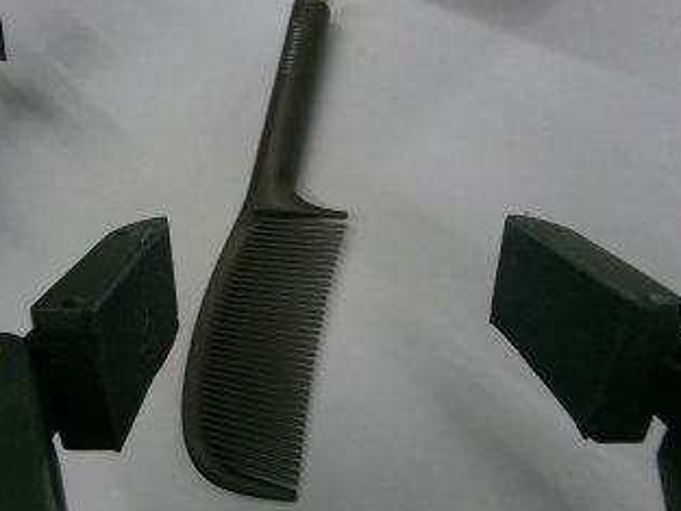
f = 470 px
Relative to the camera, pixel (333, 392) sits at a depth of one hundred sixty-six millimetres.
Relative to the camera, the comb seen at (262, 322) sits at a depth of one hundred seventy-seven millimetres.
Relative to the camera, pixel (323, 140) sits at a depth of two hundred ten millimetres.
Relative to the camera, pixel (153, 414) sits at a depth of one hundred eighty-two millimetres.
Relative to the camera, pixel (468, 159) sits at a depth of one hundred eighty-six millimetres.
